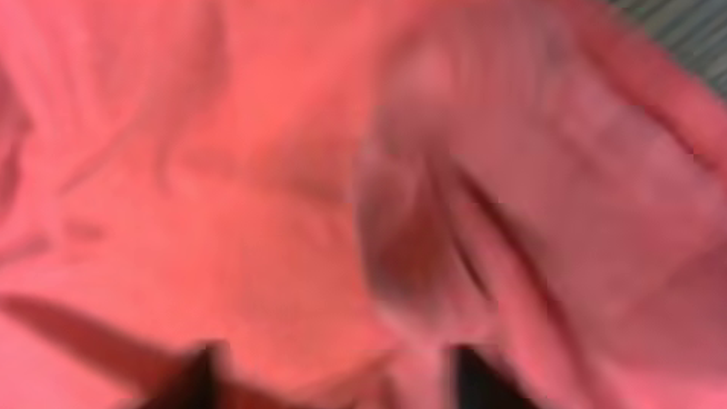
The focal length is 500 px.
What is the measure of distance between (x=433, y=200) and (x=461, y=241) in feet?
0.045

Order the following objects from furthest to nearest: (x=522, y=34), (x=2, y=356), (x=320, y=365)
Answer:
1. (x=2, y=356)
2. (x=320, y=365)
3. (x=522, y=34)

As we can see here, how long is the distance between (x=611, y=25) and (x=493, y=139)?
3.6 cm

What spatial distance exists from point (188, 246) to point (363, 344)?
0.071 metres

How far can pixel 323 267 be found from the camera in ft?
0.518

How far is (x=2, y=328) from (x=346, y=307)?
0.609ft

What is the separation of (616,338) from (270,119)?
112 mm

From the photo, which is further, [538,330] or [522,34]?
[538,330]

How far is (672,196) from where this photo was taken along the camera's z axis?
0.381ft

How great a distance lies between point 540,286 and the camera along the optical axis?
5.28 inches

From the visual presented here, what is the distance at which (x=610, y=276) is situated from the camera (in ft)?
0.416

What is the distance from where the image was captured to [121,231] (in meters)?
0.186

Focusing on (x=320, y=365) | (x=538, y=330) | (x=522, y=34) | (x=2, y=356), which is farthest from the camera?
(x=2, y=356)

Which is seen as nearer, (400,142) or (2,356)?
(400,142)

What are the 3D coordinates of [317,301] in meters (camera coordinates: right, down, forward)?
(-0.015, 0.032, 0.163)

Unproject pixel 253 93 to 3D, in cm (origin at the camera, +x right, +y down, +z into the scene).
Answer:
(-3.3, -3.3, 14.7)

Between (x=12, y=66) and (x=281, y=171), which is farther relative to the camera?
(x=12, y=66)

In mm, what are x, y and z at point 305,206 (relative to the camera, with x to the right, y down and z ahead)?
(-18, 1, 153)

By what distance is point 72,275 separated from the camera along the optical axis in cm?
20.4

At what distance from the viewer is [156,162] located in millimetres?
168

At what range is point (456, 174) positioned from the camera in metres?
0.132

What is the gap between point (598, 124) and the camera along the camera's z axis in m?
0.117
